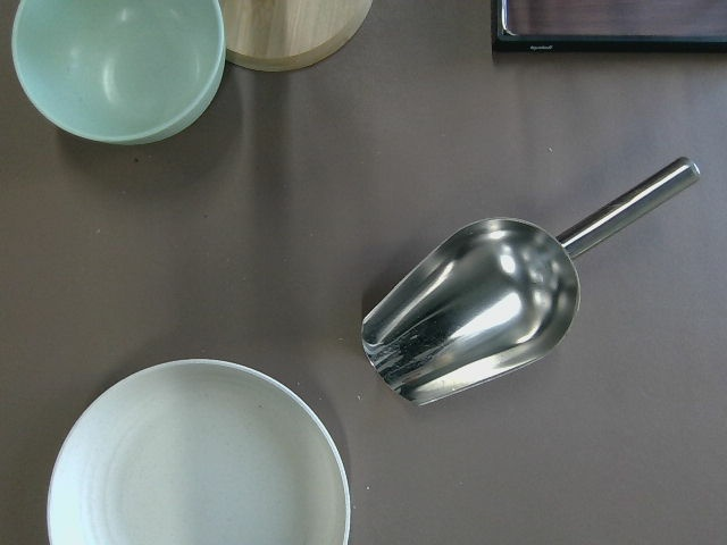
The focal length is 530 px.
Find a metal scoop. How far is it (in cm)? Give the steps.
Pixel: (489, 301)
Edge pixels: (494, 219), (575, 313)
Apparent size = √((575 − 494)² + (313 − 219)²) = 124 px
True size ≈ 7.9 cm
Distance from the camera = focal length × true size / apparent size = 530 × 7.9 / 124 = 33.8 cm
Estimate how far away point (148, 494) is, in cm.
36.9
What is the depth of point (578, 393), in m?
0.37
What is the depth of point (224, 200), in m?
0.38
